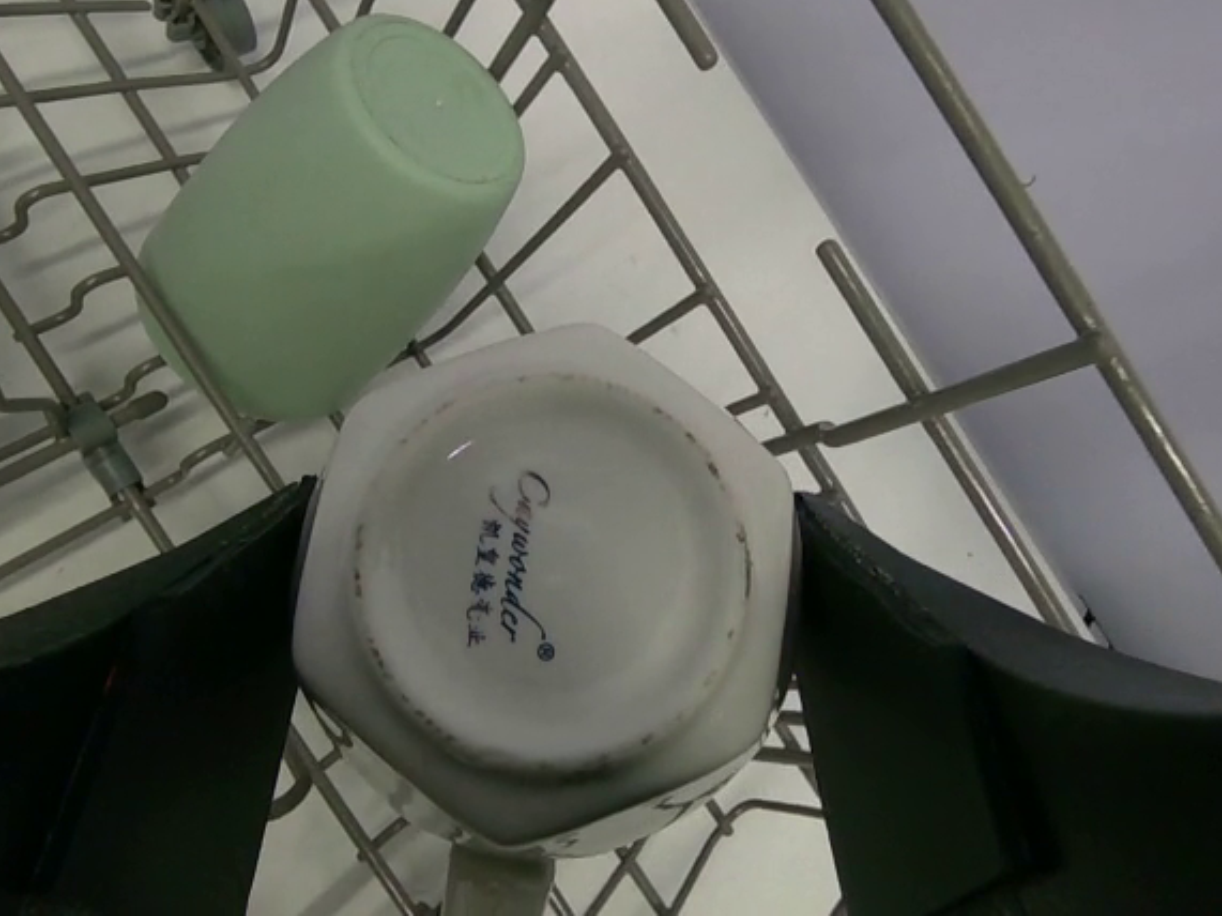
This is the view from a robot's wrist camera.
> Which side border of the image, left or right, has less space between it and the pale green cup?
Left
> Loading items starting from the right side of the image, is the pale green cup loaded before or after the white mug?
After
